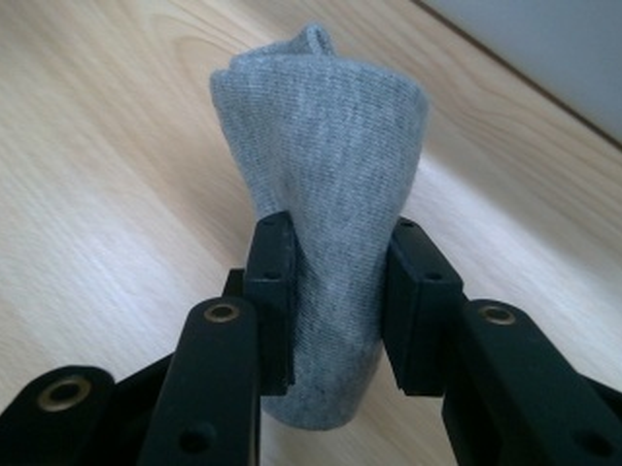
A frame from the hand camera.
**In terms of distance to the camera, which is greater: point 304,346 or point 446,61?**
Point 446,61 is the farther one.

**Estimate the camera's range to point 65,30. Roughly is fine.**
16 cm.

**Order point 125,430 and point 498,74 by distance to the camera: which is closest?**
Point 125,430 sits closer.

**How far is point 498,74 away from point 603,232? Roughly is fine.**
Somewhere around 6 cm.

